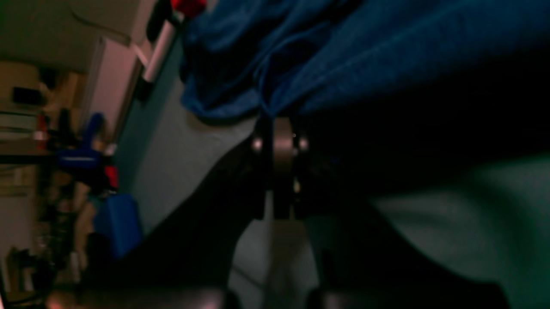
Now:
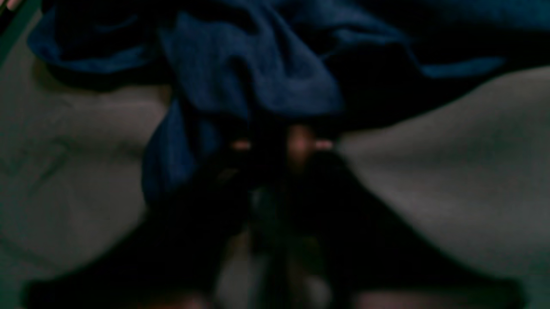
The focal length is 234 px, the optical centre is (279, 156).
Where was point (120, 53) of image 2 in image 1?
[237, 98]
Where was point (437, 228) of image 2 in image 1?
[512, 177]
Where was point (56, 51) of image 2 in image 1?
[200, 108]
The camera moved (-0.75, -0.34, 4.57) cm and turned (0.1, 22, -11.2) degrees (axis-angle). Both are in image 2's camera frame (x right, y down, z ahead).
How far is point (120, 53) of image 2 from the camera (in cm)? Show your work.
In image 1: (237, 98)
Lens distortion: small
With the camera's turn undone = (237, 98) rotated by (-0.1, -22, 11.2) degrees = (148, 72)
Shift in x = 148 - 120 = 28 px
Pixels from centre = 148 - 279 = -131 px
Depth = (focal length * move right - pixels from centre * move ahead) / shift = (234 * (-0.75) - (-131) * 4.57) / 28 = (-175.5 - (-598.67)) / 28 = 423.17 / 28 = 15.1 cm
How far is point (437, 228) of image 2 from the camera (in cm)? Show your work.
In image 1: (512, 177)
Lens distortion: small
With the camera's turn undone = (512, 177) rotated by (-0.1, -22, 11.2) degrees = (372, 200)
Shift in x = 372 - 437 = -65 px
Pixels from centre = 372 - 279 = 93 px
Depth = (focal length * move right - pixels from centre * move ahead) / shift = (234 * (-0.75) - 93 * 4.57) / (-65) = (-175.5 - 425.01) / (-65) = -600.51 / (-65) = 9.2 cm
